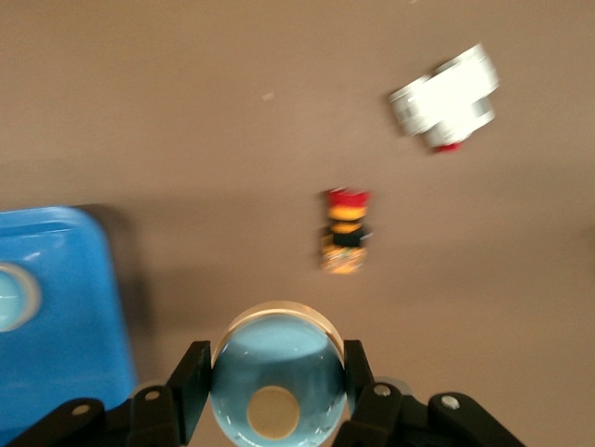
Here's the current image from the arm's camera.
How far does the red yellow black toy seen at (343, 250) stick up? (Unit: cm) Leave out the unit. 3.2
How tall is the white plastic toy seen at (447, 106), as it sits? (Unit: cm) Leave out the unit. 3.4
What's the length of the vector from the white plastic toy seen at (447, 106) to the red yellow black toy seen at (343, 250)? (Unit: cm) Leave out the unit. 16.0
